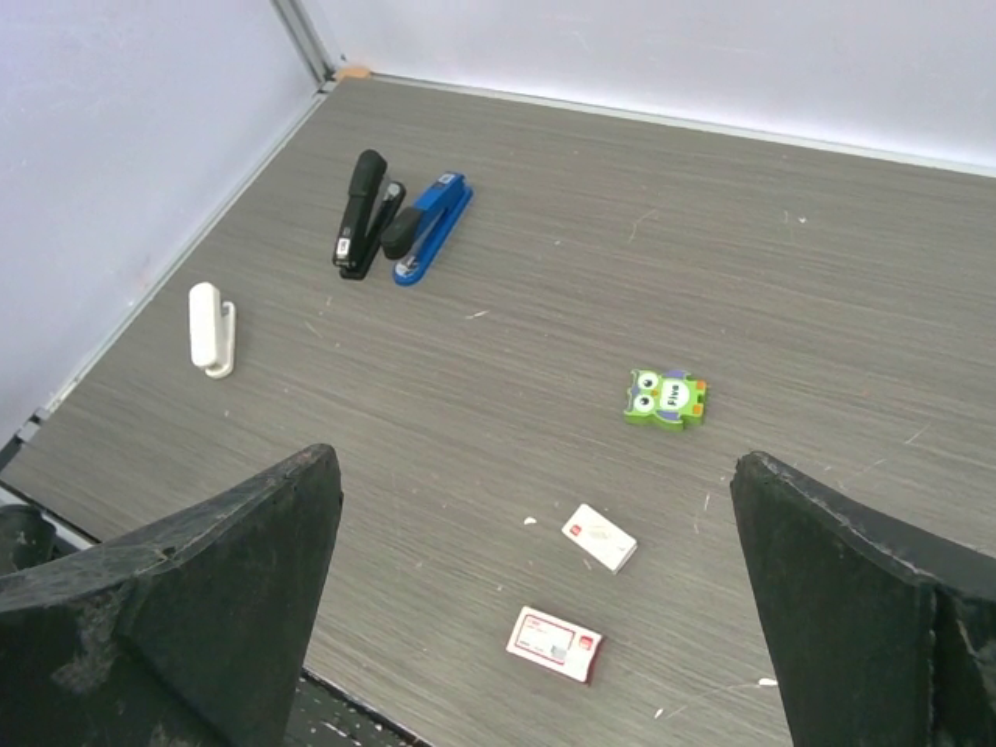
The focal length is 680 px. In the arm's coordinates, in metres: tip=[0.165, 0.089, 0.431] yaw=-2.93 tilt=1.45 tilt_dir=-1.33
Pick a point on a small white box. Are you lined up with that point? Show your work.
Small white box: at (599, 537)
Going straight down, the gripper lands at: (653, 706)
Error right in the image ≈ -0.032 m
Error up in the image ≈ 0.126 m
Image right, in the arm's axes = (cos(yaw), sin(yaw)) = (cos(-2.93), sin(-2.93)) = (-0.978, -0.210)
Image up, in the arm's axes = (-sin(yaw), cos(yaw)) = (0.210, -0.978)
Move = error right × image right + error up × image up = -0.032 × (-0.978, -0.210) + 0.126 × (0.210, -0.978) = (0.058, -0.117) m
Goal = tip + move = (0.165, 0.089) + (0.058, -0.117) = (0.223, -0.028) m
Distance to move = √(0.058² + (-0.117)²) = 0.131 m
Lined up (within 0.02 m)? 0.131 ≥ 0.02, so no
